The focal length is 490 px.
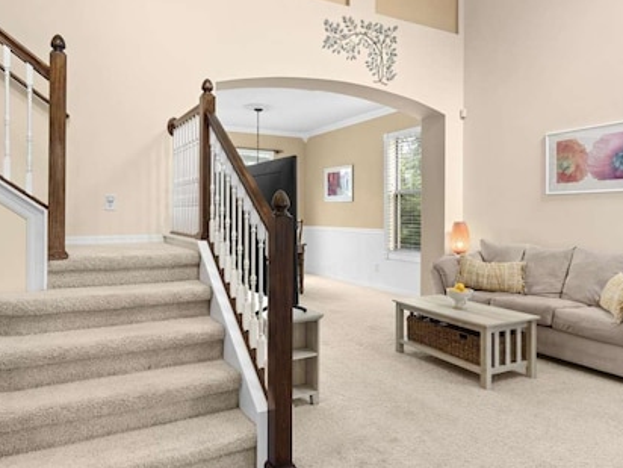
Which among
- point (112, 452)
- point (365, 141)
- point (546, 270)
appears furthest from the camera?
point (365, 141)

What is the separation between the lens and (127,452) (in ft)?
6.65

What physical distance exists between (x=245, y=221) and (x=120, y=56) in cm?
229

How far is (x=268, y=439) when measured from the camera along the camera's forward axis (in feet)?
7.28

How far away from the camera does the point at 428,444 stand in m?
2.51

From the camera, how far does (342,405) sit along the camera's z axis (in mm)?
3010

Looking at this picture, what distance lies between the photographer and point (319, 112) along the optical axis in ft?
26.0

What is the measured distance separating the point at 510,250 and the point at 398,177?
105 inches

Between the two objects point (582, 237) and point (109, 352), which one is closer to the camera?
point (109, 352)

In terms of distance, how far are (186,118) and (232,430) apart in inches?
94.0

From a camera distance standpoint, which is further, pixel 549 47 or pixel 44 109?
pixel 549 47

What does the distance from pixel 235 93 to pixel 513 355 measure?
15.9 feet

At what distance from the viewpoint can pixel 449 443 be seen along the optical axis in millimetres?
2529

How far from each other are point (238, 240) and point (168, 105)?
207 centimetres

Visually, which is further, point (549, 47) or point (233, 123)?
point (233, 123)

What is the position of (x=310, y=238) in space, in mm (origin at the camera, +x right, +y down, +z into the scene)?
(-17, 82, 9466)

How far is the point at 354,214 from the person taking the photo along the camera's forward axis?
827 cm

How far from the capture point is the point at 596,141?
4454 mm

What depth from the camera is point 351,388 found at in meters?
3.30

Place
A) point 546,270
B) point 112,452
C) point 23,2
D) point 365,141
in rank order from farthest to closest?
point 365,141, point 546,270, point 23,2, point 112,452

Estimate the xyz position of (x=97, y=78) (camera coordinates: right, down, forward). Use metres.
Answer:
(-1.73, -1.26, 3.86)

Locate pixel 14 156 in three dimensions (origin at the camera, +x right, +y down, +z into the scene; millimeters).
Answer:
(-2180, -567, 3524)

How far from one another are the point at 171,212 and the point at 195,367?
6.50ft
